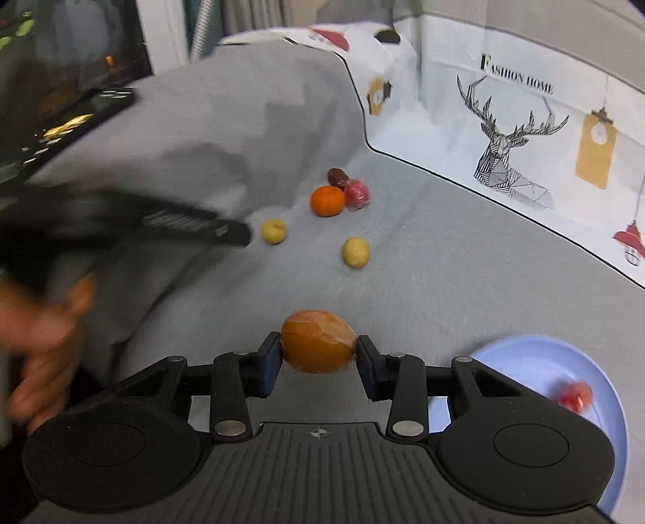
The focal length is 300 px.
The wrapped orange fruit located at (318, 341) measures 3.3cm across.
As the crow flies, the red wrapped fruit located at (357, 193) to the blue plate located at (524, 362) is 23.4cm.
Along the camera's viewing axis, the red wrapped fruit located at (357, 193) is 31.8cm out.
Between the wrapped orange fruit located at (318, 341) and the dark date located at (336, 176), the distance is 26.4cm.
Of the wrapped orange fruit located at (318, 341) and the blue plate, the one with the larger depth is the blue plate.
